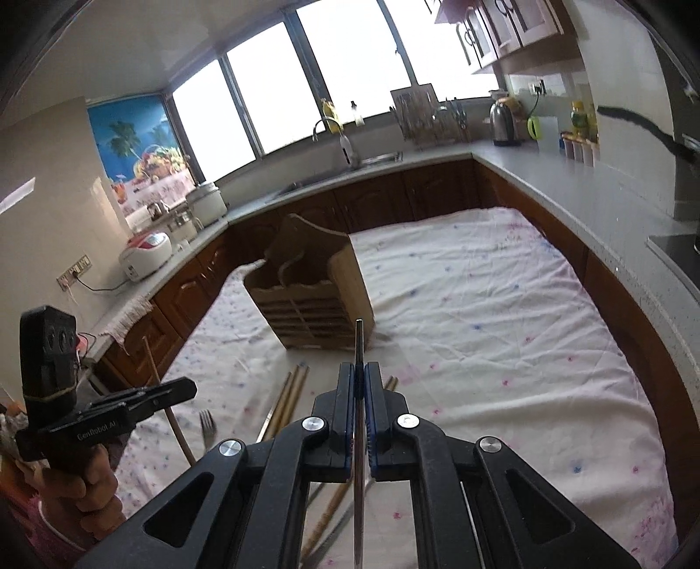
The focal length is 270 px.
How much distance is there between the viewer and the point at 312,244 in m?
0.355

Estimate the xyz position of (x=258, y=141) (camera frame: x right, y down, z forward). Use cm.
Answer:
(-78.8, -129.7, 182.1)

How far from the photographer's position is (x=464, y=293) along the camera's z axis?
0.389 meters

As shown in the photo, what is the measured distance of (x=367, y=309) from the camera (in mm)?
377

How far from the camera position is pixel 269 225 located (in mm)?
1462

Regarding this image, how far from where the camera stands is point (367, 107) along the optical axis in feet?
5.102

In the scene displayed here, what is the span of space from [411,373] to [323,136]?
5.968 feet

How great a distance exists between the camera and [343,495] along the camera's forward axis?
212 mm

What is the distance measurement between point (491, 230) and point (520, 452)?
0.446m

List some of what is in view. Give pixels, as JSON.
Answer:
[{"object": "metal rod", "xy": [359, 346]}]

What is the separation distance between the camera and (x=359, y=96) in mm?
1517

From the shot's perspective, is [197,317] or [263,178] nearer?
[197,317]

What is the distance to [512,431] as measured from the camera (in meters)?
0.207

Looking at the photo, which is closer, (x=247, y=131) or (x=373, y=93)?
(x=373, y=93)

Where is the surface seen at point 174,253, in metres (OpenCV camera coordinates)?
(-1.084, -0.279, 1.339)

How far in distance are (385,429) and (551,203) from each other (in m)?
0.606

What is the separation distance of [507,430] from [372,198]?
4.114 feet

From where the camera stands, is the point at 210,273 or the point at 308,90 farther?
the point at 308,90
